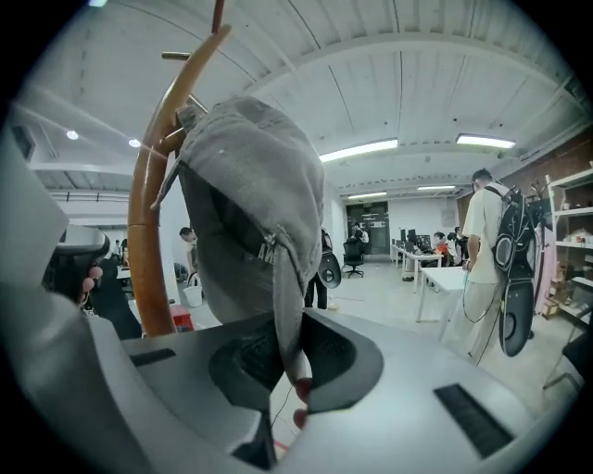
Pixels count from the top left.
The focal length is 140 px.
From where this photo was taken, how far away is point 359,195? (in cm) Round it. 425 cm
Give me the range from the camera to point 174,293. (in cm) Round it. 131 cm
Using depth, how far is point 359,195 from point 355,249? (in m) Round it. 1.76 m
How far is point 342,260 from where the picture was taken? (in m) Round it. 4.54 m
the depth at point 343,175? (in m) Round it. 3.55 m
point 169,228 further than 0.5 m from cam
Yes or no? Yes
